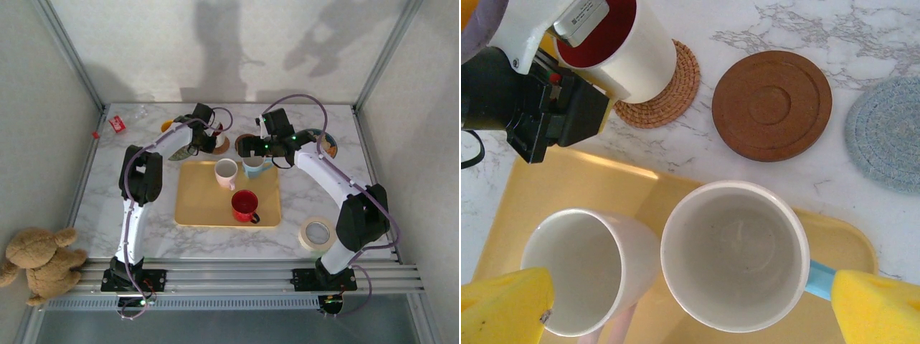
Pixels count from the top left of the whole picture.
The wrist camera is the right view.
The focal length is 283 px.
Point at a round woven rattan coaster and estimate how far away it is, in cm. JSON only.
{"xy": [677, 89], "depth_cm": 30.0}
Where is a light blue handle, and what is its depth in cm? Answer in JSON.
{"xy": [819, 279], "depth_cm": 15.1}
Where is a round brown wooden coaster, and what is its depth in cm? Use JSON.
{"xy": [771, 105], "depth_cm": 26.7}
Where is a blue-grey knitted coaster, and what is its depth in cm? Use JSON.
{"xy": [888, 137], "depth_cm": 23.7}
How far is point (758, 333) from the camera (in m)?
0.237
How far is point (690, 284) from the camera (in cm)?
17.3
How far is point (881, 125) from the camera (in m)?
0.240
